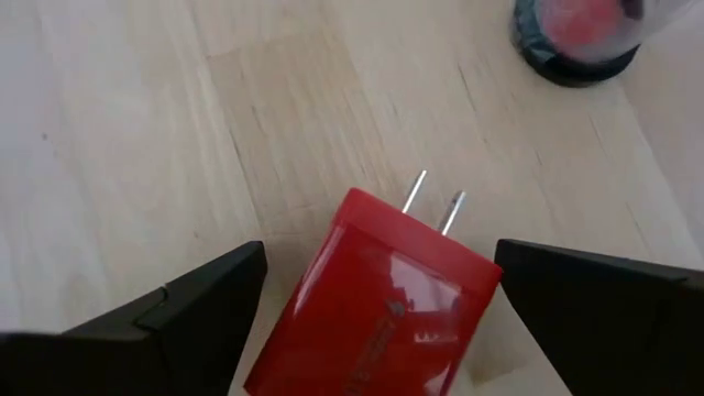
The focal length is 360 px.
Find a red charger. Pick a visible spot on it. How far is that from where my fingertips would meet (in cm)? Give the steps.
Where the fingertips would meet: at (385, 258), depth ≈ 10.9 cm
Red charger: at (372, 333), depth ≈ 8.4 cm
Ahead = object depth - fingertip depth = 8.4 - 10.9 = -2.5 cm
Right of the fingertips ≈ -0.5 cm
Down from the fingertips ≈ 1.4 cm
Straight-line distance = √(ahead² + right² + down²) = √((-2.5)² + (-0.5)² + 1.4²) = 2.9 cm
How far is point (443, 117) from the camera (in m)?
0.124
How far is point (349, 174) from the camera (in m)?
0.118
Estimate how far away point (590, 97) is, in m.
0.130
